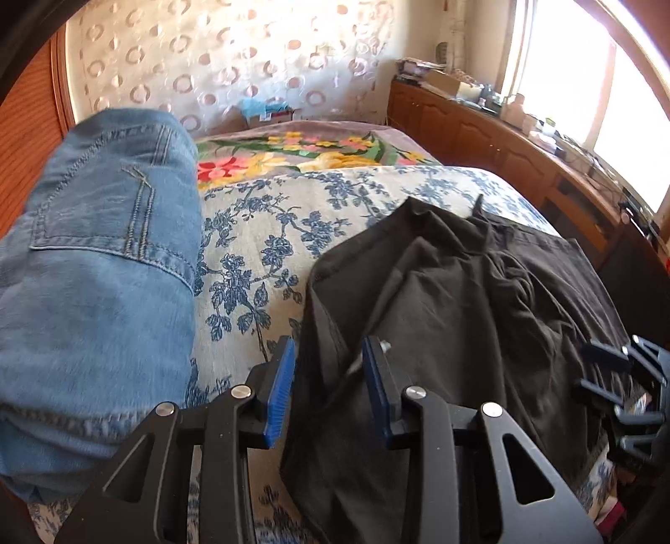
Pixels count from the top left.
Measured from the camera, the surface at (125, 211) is 10.0 cm away.
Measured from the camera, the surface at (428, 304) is 15.6 cm away.
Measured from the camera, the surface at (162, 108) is 118.1 cm away.
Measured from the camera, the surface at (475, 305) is 16.0 cm away.
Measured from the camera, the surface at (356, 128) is 113.7 cm away.
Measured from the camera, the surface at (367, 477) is 9.2 cm away.
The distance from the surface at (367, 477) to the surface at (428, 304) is 10.8 cm.
